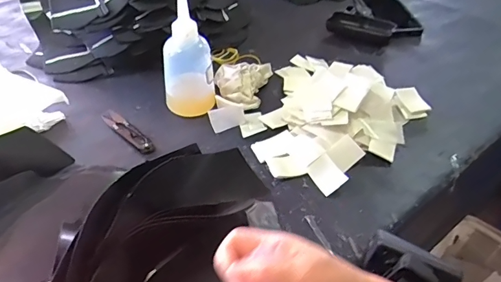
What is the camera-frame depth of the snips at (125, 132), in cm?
51.6
